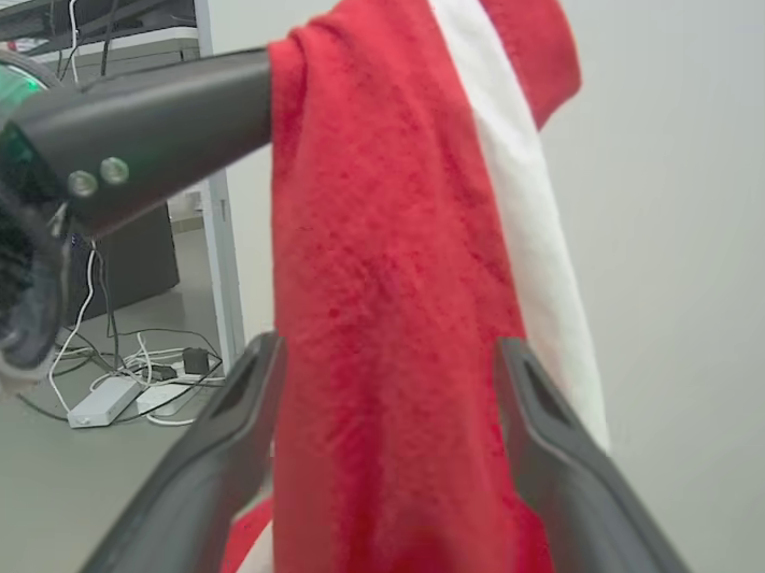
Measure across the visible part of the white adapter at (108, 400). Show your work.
Actual span ≈ 16.9 cm
Opposite edges: (78, 427), (133, 380)
Span in pixels = √((133 − 78)² + (427 − 380)²) = 72 px
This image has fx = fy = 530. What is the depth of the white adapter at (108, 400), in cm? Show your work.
Distance = focal length × actual span ÷ span in pixels = 530 × 16.9 ÷ 72 = 124.4 cm
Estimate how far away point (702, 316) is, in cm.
53.8
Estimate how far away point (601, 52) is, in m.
0.506
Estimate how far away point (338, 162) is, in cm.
10.1
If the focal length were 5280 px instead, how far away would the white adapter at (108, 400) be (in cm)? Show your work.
Distance = focal length × actual span ÷ span in pixels = 5280 × 16.9 ÷ 72 = 1239.3 cm
